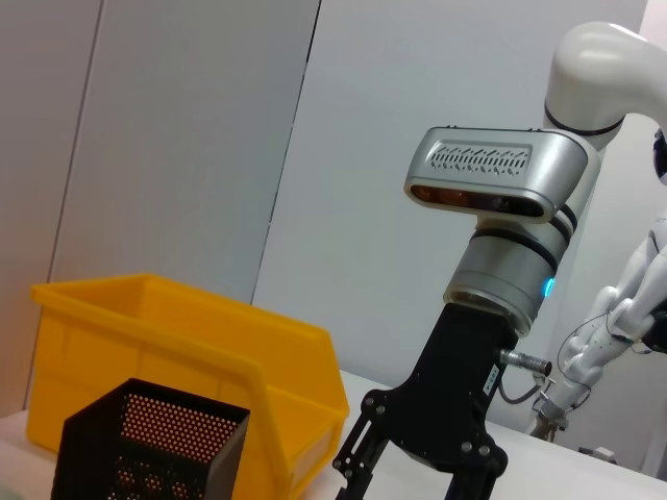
Query: In this picture, how far from the camera is the bin at [188, 353]?
Result: Approximately 0.417 m.
Query: Relative to the camera, is the pen holder at [146, 449] nearer than pixel [626, 436]? Reply YES or NO.
Result: YES.
Query: Find the distance between pixel [106, 231] and the bin at [188, 353].
Result: Approximately 0.203 m.
Query: Would you say pixel [260, 65] lies more than 1 m from where the camera is? Reply YES or NO.
Result: NO.
Query: Check which of pixel [31, 141] and pixel [657, 224] is farther from the camera.
Result: Pixel [657, 224].
Query: Between the pen holder at [146, 449] and pixel [651, 299], how far is it?
Result: Approximately 1.762 m.
